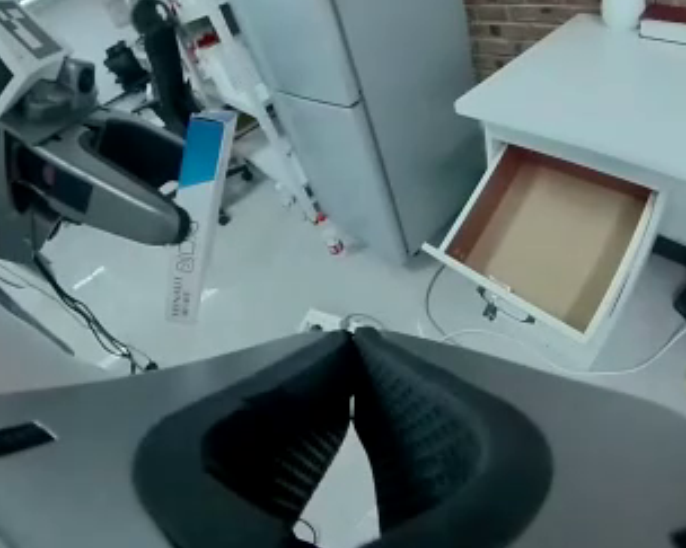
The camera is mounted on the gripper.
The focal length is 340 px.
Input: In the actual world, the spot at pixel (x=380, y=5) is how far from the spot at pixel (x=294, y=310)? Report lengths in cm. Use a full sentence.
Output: The distance from the spot at pixel (x=380, y=5) to the spot at pixel (x=294, y=310) is 114.3 centimeters.
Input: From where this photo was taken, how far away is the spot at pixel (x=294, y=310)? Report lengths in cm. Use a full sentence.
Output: Along the camera's viewing axis, the spot at pixel (x=294, y=310) is 141.9 centimeters out.
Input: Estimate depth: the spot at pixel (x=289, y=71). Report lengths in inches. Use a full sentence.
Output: The spot at pixel (x=289, y=71) appears at a camera distance of 35.6 inches.
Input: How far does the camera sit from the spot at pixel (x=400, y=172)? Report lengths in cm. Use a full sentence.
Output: The camera is separated from the spot at pixel (x=400, y=172) by 107.0 centimeters.
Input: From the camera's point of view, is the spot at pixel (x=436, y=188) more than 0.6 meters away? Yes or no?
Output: yes
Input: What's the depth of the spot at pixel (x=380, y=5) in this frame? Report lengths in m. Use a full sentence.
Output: The camera is separated from the spot at pixel (x=380, y=5) by 0.685 meters.
